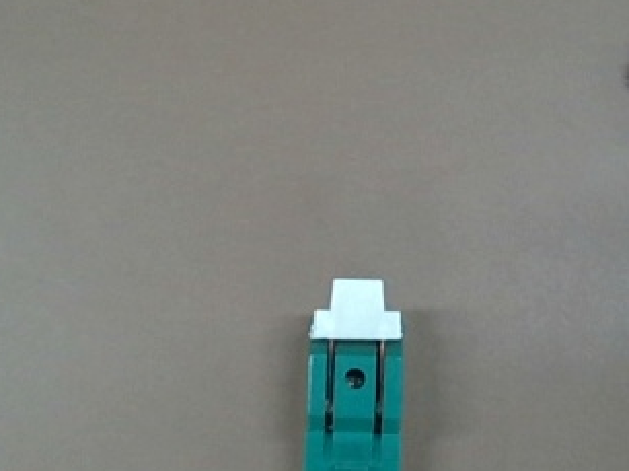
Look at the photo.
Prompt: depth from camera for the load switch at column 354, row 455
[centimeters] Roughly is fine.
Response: 35

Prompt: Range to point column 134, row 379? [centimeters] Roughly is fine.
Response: 39

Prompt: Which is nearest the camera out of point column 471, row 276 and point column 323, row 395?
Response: point column 323, row 395

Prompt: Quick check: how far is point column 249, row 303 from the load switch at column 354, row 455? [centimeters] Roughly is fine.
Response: 10

